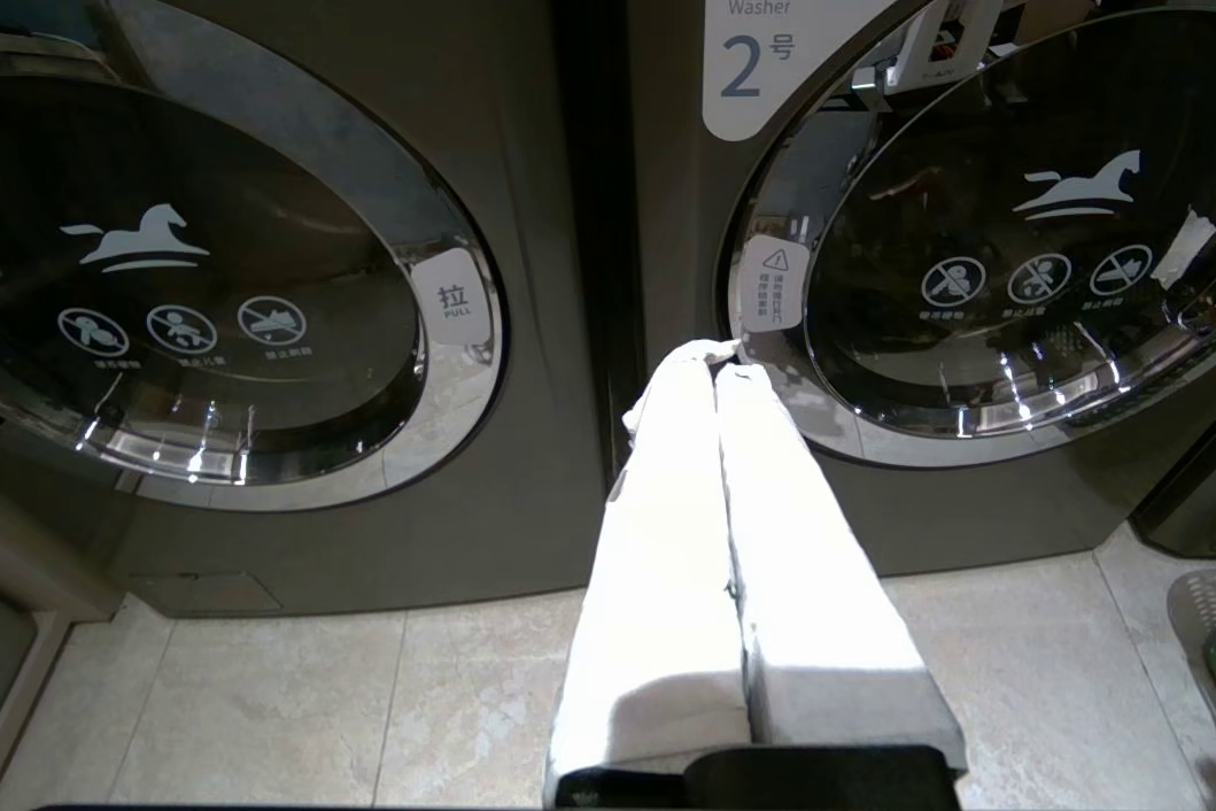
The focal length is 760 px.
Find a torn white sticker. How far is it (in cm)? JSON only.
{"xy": [773, 260], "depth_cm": 60.9}
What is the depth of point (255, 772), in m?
0.958
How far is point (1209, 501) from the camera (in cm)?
97.8
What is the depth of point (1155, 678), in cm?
97.7
